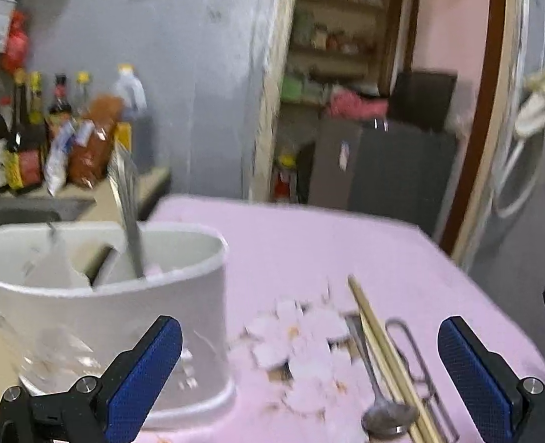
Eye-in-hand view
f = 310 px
the point at (430, 127) camera depth	46.3 inches.
far object the point at (396, 4) vs the point at (441, 223)	The point at (396, 4).
the point at (447, 58) camera distance	46.3 inches.
depth of the point at (65, 228)	7.0 inches.
far object the point at (234, 440) vs the point at (184, 111)	The point at (184, 111).
the point at (430, 127)–the point at (396, 4) distance	42.9 inches.
straight-line distance the point at (65, 228) to the point at (184, 111)	22.2 inches.
distance from the point at (441, 223) to the point at (234, 440)	51.9 inches.
